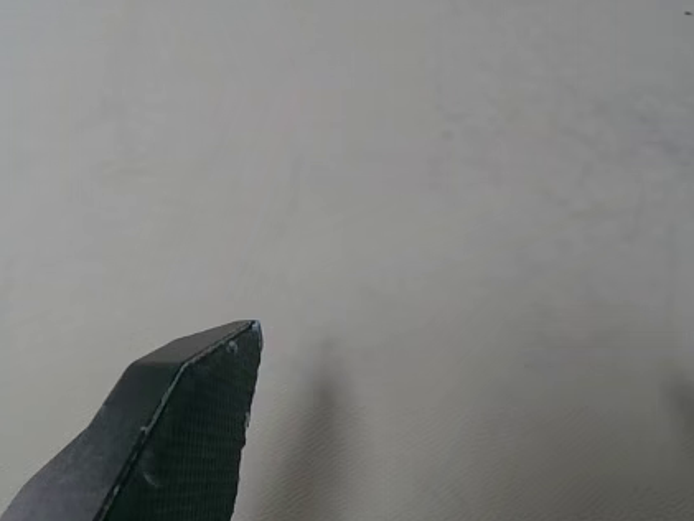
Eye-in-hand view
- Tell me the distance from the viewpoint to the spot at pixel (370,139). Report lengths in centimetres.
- 18.3 centimetres
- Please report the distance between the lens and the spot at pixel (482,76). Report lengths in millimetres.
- 201 millimetres
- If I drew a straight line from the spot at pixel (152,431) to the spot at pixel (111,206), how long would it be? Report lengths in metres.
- 0.114 metres
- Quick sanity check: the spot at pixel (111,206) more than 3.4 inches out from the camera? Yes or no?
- yes
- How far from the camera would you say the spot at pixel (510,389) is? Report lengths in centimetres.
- 13.0 centimetres
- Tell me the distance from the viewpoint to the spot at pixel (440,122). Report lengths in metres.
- 0.187 metres
